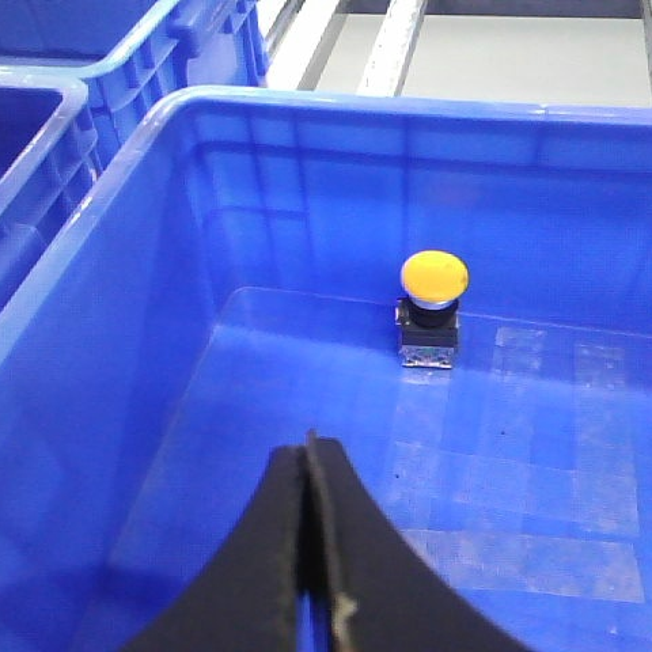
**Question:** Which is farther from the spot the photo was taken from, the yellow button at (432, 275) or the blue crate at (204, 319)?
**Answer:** the blue crate

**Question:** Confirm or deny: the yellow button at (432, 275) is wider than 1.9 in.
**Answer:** no

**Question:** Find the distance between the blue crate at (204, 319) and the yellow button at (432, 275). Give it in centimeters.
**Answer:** 15.8 cm

